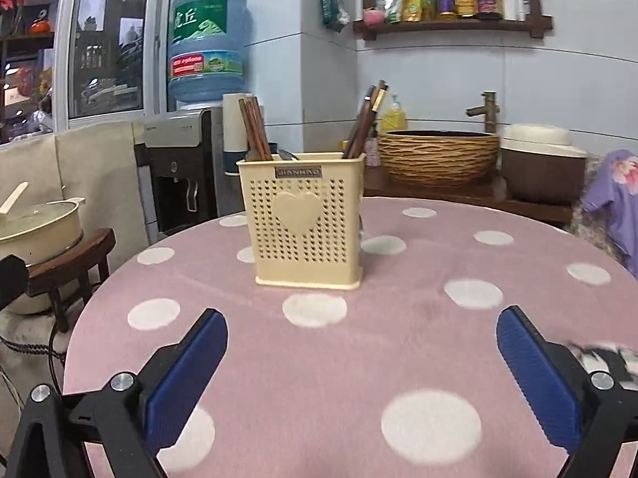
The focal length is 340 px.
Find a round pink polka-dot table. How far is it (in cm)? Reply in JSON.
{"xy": [371, 371], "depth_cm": 26.0}
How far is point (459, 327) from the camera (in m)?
0.31
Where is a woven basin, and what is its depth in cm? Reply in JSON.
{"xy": [437, 157], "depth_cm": 85.5}
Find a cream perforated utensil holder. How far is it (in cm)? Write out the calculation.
Position in the image: (308, 223)
Edge pixels: (247, 218), (359, 221)
Apparent span = √((359 − 247)² + (221 − 218)²) = 112 px
Physical span ≈ 13.0 cm
Distance from the camera = focal length × physical span / apparent span = 340 × 13.0 / 112 = 39.5 cm
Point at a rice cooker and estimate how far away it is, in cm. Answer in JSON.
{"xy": [542, 168], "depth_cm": 69.5}
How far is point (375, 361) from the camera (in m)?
0.27
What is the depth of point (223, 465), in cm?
16.0
